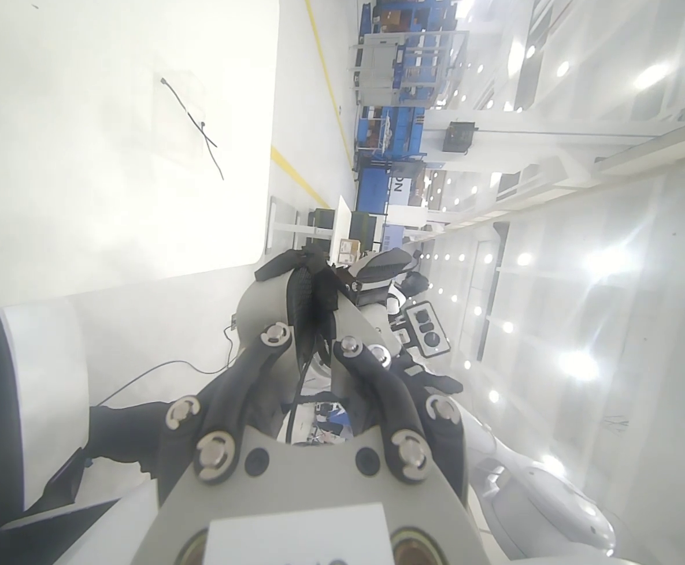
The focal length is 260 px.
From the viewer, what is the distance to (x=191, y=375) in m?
1.446

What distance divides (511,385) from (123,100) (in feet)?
20.633

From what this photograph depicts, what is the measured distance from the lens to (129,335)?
1.016 m

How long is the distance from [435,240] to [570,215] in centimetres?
274.4

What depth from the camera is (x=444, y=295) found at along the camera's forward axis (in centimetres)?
721.3

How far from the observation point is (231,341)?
6.037 ft

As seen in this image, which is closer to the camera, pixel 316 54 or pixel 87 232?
pixel 87 232

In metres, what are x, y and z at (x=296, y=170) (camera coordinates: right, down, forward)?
(-0.491, -1.176, 2.627)

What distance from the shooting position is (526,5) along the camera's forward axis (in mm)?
5054

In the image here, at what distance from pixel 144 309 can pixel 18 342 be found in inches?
28.78

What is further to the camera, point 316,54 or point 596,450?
point 596,450

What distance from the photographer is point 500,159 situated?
17.098ft

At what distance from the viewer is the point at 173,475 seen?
59mm

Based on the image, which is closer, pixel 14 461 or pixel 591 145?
pixel 14 461

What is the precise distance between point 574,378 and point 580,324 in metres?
0.842

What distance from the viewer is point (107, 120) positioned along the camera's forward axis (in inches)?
9.23

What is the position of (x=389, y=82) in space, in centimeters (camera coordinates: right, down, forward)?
(81.6, -362.4, 470.3)
